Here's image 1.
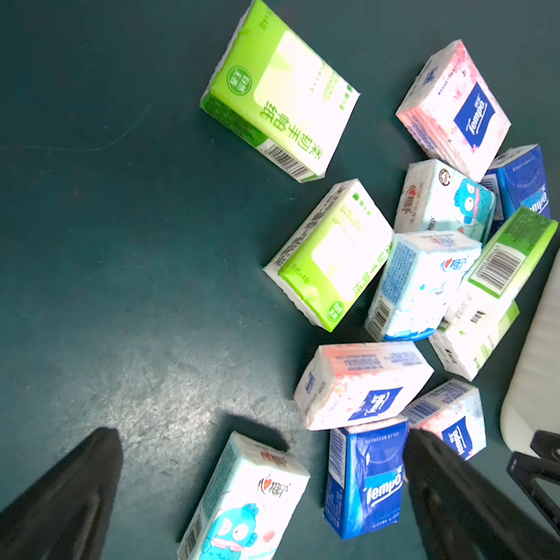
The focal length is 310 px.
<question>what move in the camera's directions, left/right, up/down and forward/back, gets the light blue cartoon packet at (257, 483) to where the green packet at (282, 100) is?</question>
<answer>right by 1.3 cm, then up by 19.4 cm, then back by 2.0 cm</answer>
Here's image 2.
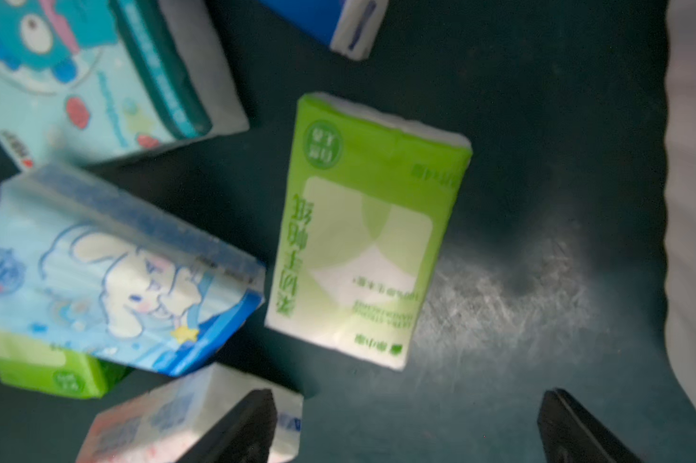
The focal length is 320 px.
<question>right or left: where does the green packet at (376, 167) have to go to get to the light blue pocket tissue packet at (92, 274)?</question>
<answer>left</answer>
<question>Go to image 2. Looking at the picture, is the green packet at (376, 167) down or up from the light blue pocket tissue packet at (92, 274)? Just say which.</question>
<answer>up</answer>
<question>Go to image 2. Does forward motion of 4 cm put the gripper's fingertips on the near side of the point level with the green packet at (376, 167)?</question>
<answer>no</answer>
